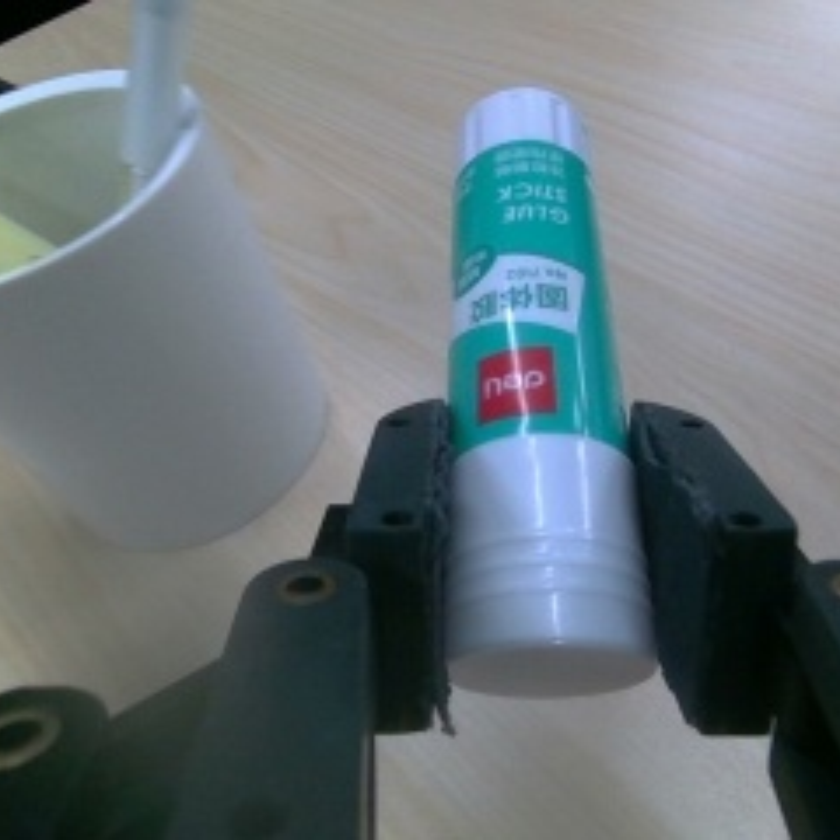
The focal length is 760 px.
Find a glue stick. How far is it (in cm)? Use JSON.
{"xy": [530, 358], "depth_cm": 9.9}
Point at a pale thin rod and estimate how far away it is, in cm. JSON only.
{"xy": [152, 82], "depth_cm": 15.5}
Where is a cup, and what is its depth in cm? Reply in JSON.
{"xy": [113, 369], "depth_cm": 15.8}
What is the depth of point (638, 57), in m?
0.338
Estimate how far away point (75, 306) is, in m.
0.146
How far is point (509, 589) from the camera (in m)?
0.083
